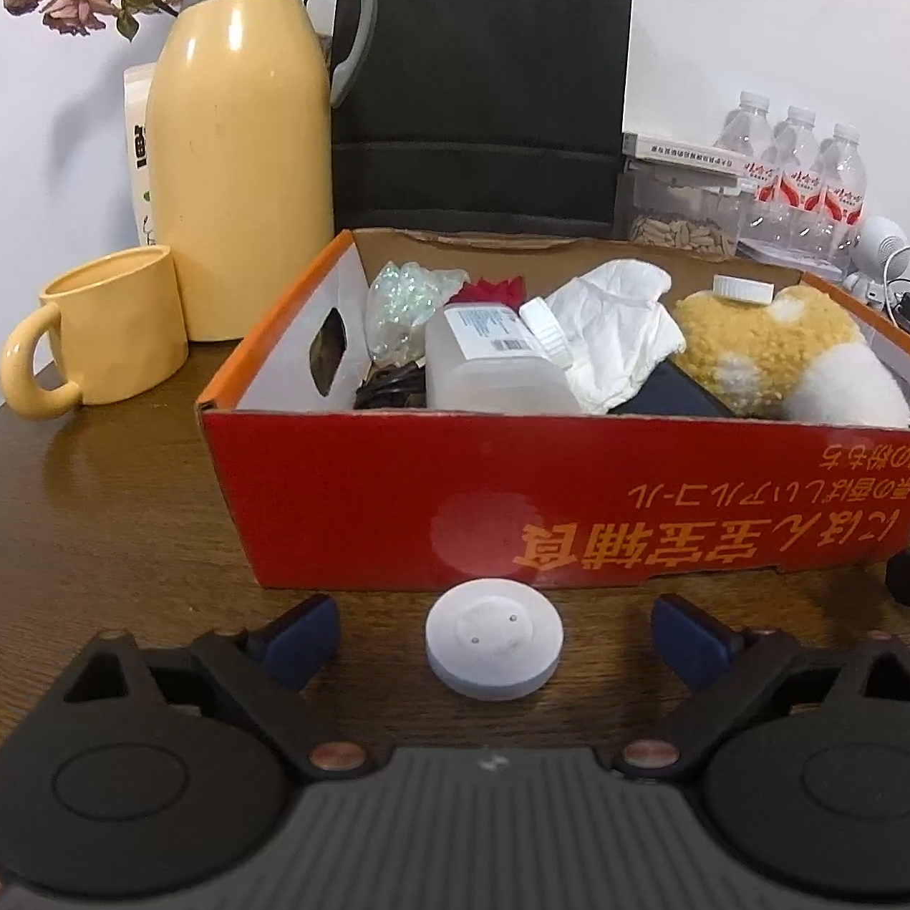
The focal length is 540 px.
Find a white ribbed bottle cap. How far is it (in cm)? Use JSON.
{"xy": [494, 635], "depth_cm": 15.1}
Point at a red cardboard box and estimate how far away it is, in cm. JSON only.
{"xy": [339, 496], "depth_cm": 14.3}
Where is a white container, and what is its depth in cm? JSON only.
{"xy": [486, 364], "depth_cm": 16.4}
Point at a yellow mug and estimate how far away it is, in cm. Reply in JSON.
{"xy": [112, 315], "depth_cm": 24.3}
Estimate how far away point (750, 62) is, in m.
0.41
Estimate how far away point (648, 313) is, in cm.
19.4
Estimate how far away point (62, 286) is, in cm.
25.6
